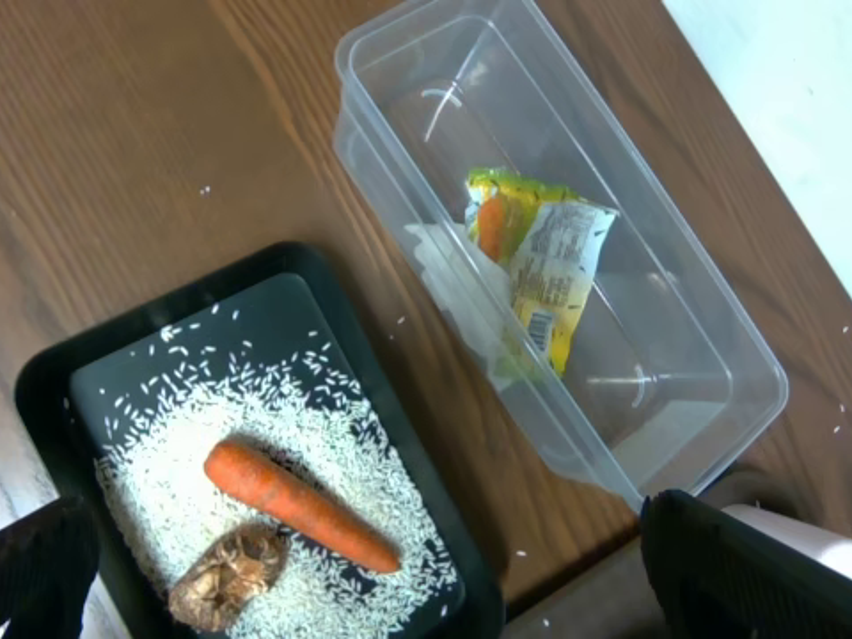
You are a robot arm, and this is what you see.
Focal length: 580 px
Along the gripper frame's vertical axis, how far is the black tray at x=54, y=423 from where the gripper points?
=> Move 12.6 cm down.
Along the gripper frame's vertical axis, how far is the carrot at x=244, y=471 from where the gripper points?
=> It's 15.2 cm down.
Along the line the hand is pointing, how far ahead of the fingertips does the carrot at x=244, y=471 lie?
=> About 18.9 cm.
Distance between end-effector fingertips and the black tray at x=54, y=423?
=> Estimated at 29.8 cm.
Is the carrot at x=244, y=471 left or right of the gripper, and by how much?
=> It comes to 7.3 cm left.
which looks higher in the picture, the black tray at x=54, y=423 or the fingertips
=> In the picture, the black tray at x=54, y=423 appears higher than the fingertips.
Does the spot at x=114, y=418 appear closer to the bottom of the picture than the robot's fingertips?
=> No.
